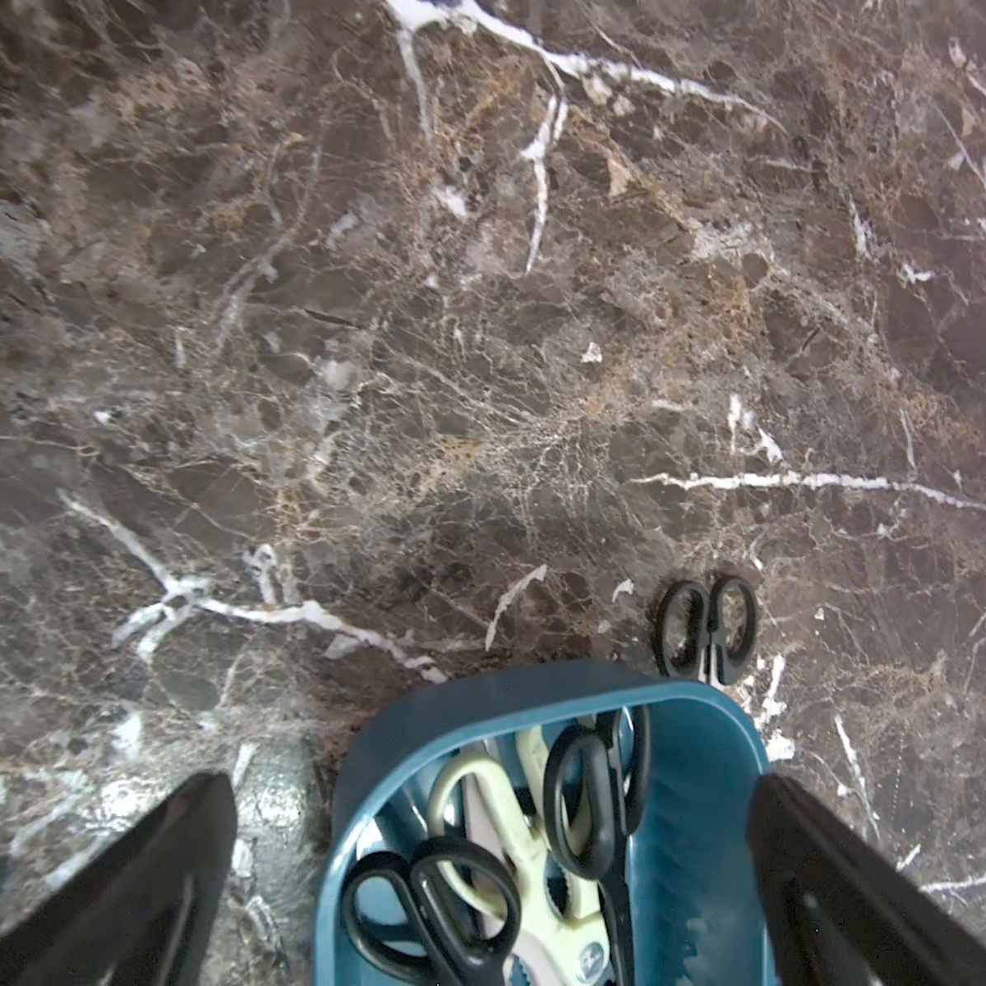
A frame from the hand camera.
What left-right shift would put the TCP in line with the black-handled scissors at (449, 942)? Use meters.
0.014 m to the left
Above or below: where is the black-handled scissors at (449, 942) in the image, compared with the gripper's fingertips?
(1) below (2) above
1
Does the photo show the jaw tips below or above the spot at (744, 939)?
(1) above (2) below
1
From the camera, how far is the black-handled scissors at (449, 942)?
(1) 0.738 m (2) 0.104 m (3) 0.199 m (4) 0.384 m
3
